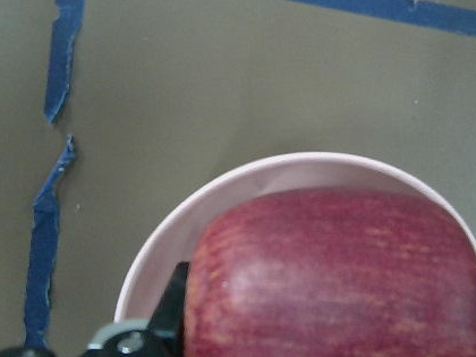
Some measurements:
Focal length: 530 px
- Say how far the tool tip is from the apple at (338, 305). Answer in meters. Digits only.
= 0.049
